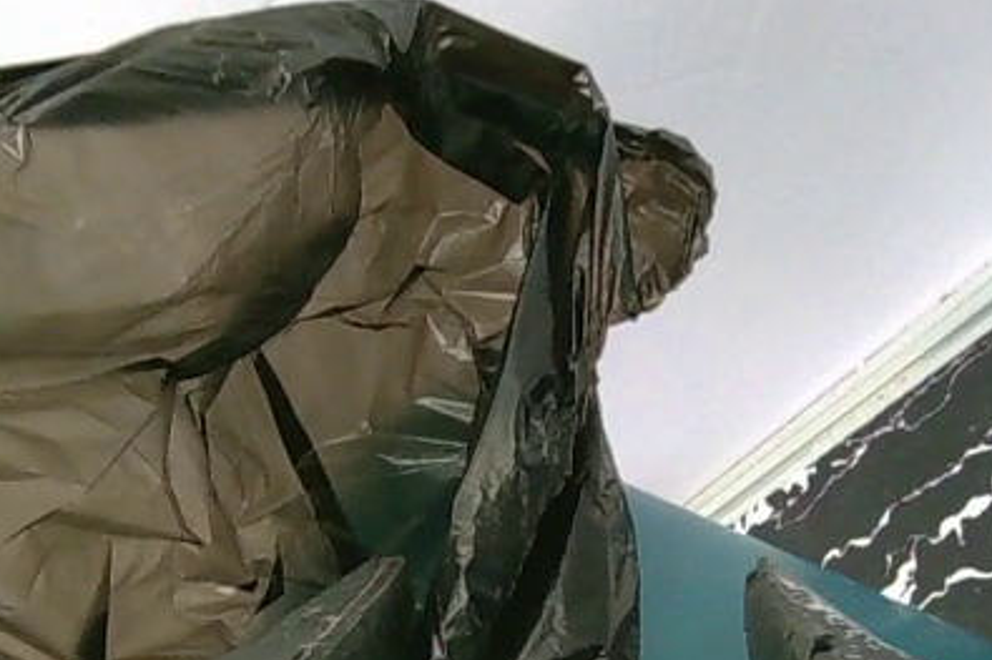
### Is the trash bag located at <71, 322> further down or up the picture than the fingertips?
up

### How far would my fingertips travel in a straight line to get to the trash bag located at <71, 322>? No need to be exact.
78 millimetres

